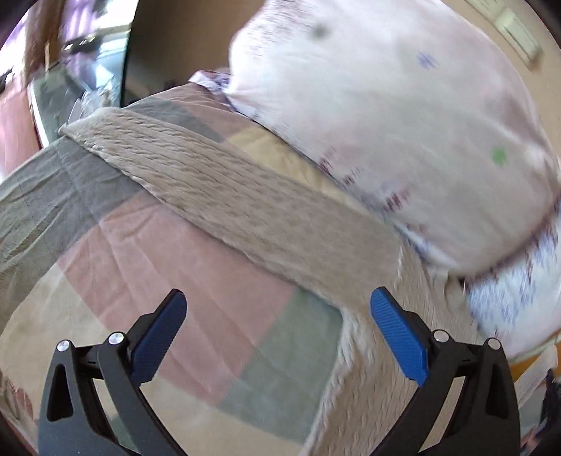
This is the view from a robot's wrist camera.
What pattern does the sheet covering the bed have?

Patchwork of muted colour blocks

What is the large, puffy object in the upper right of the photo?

It is a pillow.

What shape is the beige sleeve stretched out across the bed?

Long and narrow

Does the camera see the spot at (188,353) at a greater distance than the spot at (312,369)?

No.

